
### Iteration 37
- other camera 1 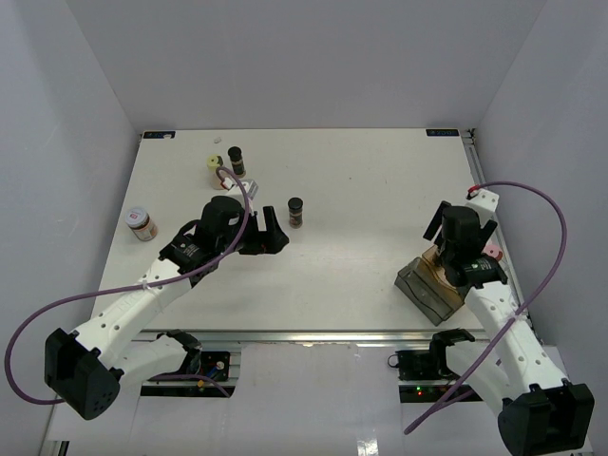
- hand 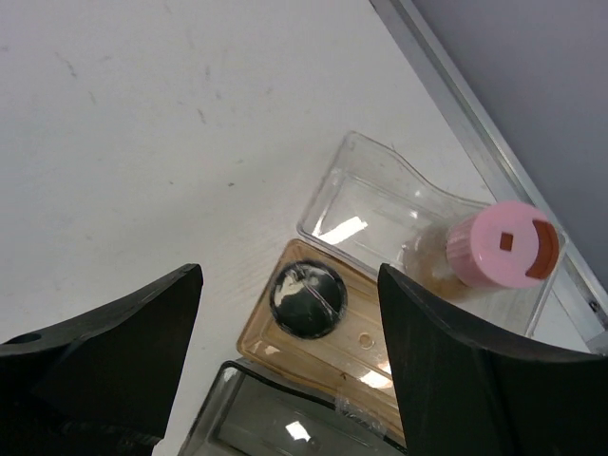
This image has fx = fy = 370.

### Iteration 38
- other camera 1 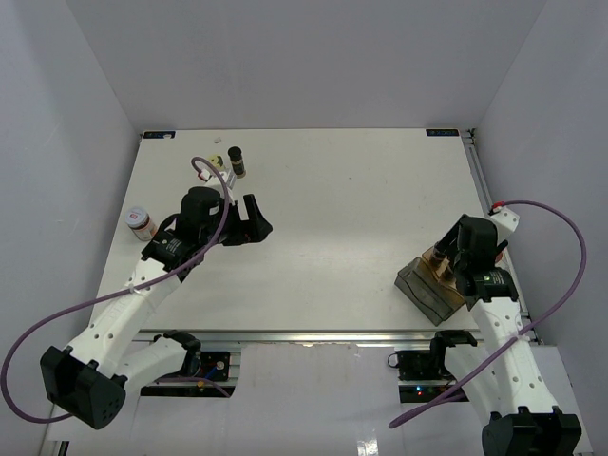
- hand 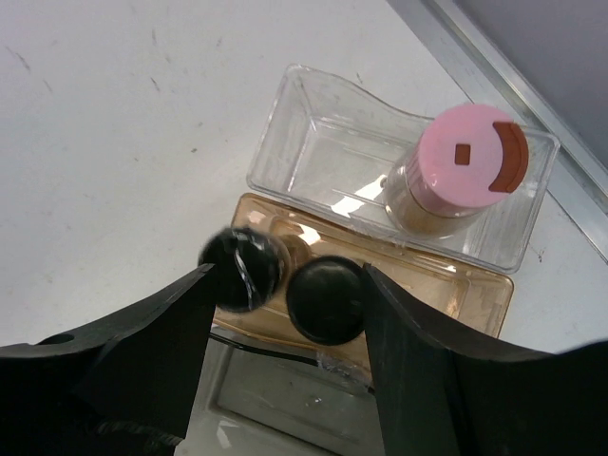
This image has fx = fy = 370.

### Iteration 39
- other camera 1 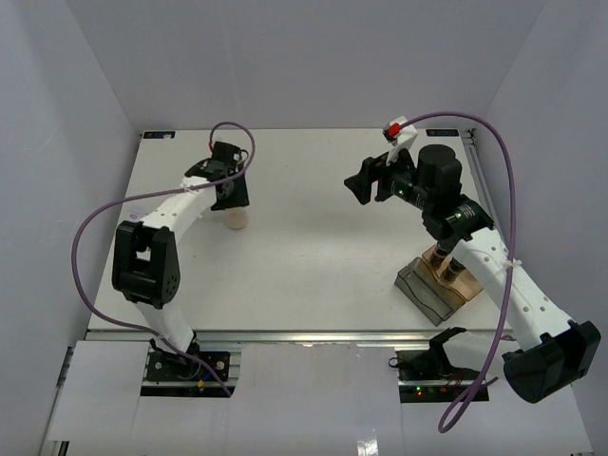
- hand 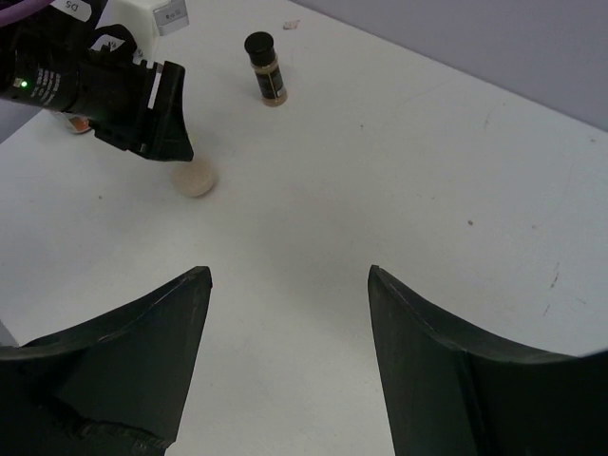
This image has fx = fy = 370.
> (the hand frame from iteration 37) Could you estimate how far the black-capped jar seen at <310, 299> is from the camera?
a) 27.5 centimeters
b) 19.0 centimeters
b) 19.0 centimeters
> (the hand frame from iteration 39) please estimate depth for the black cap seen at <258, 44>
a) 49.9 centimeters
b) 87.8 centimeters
a) 49.9 centimeters
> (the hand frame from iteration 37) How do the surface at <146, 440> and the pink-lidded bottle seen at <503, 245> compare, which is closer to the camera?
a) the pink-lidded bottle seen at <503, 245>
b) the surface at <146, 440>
b) the surface at <146, 440>
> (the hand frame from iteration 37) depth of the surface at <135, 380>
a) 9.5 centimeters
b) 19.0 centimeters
a) 9.5 centimeters
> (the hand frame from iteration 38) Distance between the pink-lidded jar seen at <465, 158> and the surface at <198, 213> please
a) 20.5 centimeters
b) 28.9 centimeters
a) 20.5 centimeters
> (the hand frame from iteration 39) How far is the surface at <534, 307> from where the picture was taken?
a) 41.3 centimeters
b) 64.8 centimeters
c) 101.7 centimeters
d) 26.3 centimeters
a) 41.3 centimeters
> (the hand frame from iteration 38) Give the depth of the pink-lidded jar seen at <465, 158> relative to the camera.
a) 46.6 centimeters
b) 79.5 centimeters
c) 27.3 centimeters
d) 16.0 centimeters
d) 16.0 centimeters
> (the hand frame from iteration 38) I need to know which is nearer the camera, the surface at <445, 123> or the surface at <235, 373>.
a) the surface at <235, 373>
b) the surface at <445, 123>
b) the surface at <445, 123>
